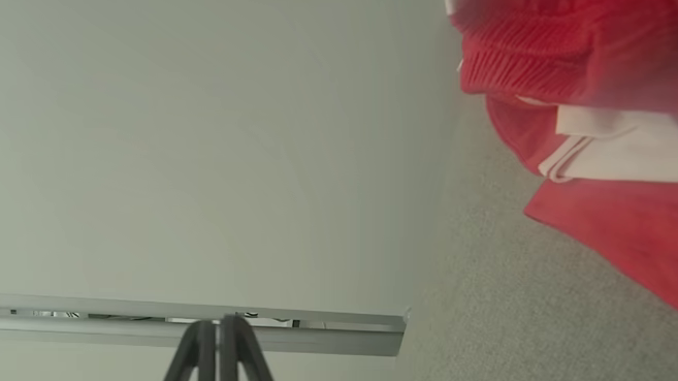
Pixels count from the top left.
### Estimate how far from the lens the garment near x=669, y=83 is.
16.1cm.

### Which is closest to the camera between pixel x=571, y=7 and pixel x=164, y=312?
Pixel x=571, y=7.

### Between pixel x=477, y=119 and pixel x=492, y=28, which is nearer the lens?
Pixel x=492, y=28.

